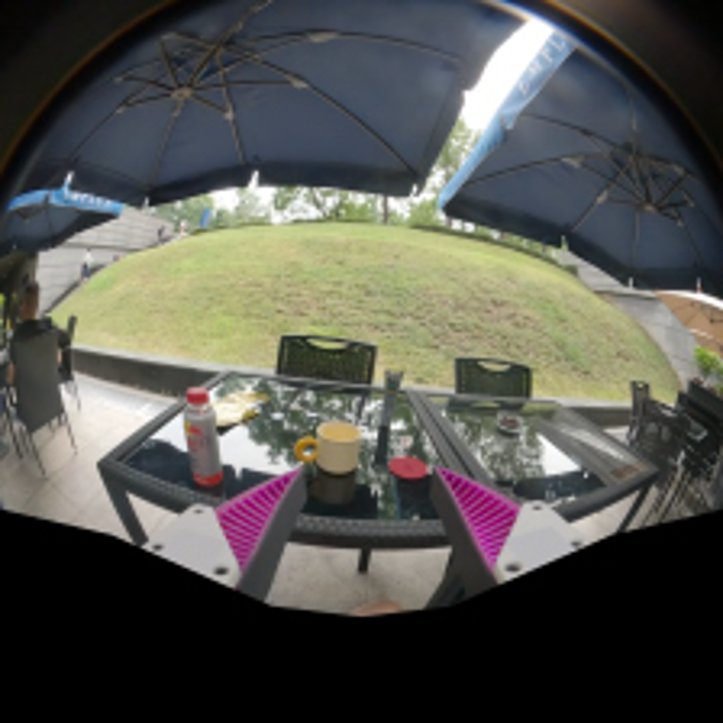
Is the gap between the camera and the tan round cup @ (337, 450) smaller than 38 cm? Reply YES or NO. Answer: NO
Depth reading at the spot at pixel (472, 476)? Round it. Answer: 55 cm
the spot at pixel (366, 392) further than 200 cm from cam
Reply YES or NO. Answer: NO
